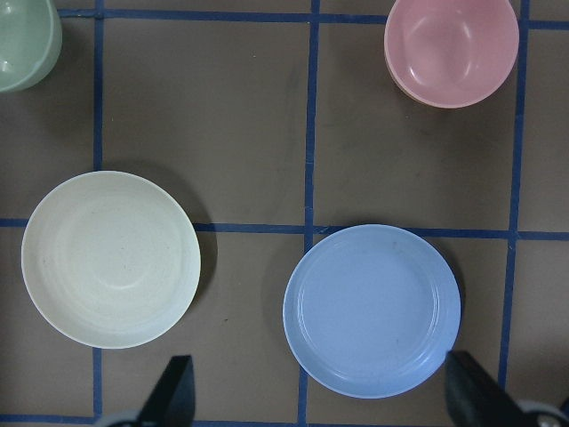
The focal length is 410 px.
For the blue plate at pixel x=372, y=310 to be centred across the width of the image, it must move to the left.
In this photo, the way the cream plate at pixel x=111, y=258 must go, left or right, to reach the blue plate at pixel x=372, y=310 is right.
